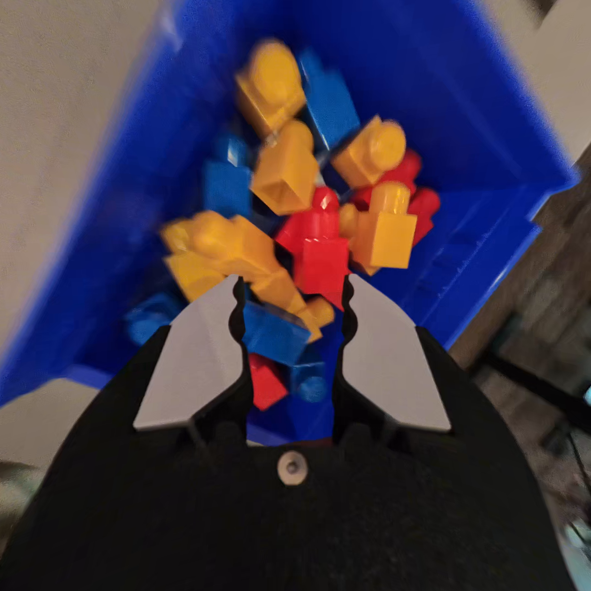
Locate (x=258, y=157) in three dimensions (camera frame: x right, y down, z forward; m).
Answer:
(-0.029, -0.109, 0.199)

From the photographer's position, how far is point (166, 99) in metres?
0.11

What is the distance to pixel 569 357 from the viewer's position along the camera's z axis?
1.55 meters

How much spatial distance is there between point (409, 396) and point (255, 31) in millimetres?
202

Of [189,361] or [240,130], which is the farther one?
[240,130]

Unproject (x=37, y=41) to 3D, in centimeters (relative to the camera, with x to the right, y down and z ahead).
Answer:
(-15.9, -15.6, 15.4)

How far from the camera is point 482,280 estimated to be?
0.17 metres

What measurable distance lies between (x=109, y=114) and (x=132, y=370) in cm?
19.5

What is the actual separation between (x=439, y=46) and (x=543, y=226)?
1.57 m

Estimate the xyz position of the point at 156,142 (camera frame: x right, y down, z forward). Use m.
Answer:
(-0.066, -0.072, 0.119)

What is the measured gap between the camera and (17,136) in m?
0.17

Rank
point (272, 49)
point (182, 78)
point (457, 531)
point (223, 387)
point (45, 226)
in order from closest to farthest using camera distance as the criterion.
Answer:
point (457, 531) < point (223, 387) < point (182, 78) < point (272, 49) < point (45, 226)

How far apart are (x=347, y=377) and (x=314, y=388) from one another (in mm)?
148

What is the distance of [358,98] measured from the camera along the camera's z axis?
0.19 m

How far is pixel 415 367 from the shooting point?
0.08 metres

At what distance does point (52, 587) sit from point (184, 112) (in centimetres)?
16.3

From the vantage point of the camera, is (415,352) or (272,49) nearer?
(415,352)

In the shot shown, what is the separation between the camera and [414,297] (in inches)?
8.19

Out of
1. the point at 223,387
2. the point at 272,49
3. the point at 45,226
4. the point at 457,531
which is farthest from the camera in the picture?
the point at 45,226

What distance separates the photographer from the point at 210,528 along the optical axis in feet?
0.14

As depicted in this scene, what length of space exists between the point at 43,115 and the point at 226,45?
137mm

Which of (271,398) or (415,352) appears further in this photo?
(271,398)

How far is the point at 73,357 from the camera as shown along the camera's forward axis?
0.550ft
